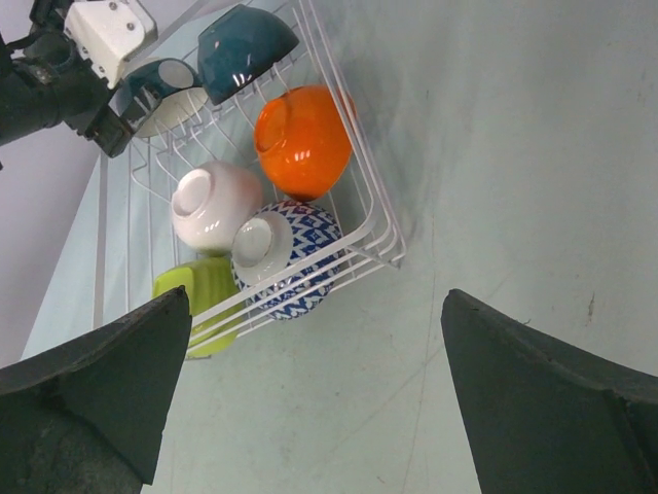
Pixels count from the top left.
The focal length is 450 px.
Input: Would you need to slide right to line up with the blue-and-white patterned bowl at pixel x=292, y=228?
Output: no
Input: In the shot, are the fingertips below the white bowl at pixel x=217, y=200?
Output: yes
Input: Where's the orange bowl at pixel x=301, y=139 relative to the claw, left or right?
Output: left
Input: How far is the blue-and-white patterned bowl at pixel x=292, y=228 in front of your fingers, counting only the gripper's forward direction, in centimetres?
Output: 17.3 centimetres
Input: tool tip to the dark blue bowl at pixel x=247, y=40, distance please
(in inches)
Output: 15.3 inches
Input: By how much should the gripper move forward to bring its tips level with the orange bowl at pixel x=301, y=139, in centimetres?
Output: 23.9 centimetres
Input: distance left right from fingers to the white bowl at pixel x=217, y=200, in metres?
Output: 0.101 metres left
